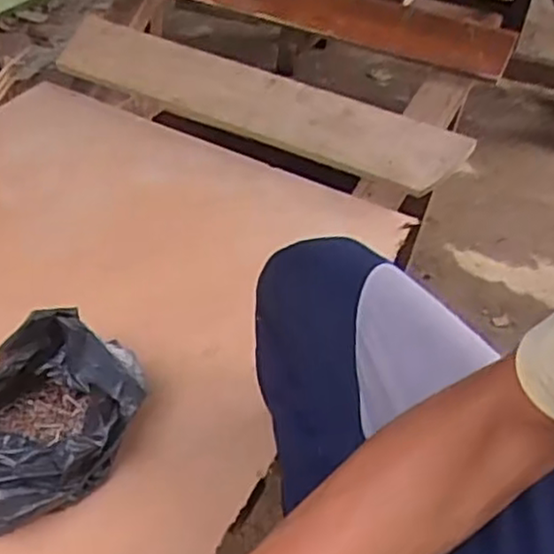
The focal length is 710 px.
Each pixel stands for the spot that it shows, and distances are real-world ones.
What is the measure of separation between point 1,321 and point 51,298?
0.191 feet

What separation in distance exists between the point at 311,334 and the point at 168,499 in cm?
18.4

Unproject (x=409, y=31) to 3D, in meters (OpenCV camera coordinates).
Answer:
(0.208, -0.389, 1.172)

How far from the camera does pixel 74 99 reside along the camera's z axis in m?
1.06

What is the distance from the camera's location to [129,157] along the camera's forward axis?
3.224ft

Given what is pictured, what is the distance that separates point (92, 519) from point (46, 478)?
54 millimetres

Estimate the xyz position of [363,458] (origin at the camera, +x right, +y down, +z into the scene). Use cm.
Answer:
(4.9, 10.4, 40.4)

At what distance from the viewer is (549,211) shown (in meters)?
1.74

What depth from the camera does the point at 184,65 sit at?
3.456 feet

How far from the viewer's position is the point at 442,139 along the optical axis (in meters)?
1.03

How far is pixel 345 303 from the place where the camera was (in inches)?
21.95

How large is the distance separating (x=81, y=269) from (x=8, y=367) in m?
0.26

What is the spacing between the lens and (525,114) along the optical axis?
2219 mm

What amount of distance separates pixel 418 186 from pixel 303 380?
0.49m

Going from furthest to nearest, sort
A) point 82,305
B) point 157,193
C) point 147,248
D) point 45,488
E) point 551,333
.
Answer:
point 157,193
point 147,248
point 82,305
point 45,488
point 551,333

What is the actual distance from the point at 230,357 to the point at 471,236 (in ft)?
3.38

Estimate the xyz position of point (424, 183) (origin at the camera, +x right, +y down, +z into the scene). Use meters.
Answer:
(0.199, -0.126, 0.996)

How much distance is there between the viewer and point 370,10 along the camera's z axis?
1.12 meters

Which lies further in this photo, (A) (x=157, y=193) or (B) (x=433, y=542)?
(A) (x=157, y=193)

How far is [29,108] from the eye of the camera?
1.02 metres

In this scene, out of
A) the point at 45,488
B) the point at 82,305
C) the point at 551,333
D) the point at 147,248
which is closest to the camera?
the point at 551,333

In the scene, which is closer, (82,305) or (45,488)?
(45,488)

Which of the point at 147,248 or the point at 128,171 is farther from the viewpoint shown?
the point at 128,171
